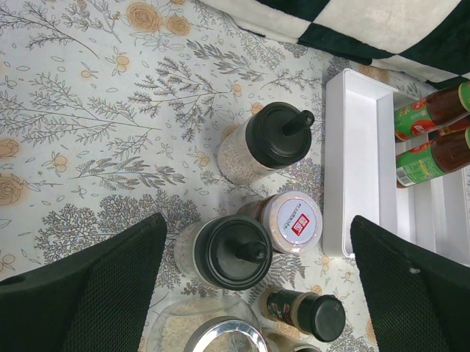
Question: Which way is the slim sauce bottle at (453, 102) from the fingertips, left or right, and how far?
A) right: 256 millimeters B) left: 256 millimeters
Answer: A

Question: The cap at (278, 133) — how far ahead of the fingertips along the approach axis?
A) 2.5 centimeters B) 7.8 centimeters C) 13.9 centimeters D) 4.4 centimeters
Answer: C

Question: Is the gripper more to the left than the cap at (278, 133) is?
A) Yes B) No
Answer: A

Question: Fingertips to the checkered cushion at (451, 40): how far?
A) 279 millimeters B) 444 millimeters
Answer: B

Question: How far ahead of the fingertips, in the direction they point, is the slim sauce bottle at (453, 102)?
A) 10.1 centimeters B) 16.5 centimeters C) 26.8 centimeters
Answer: C

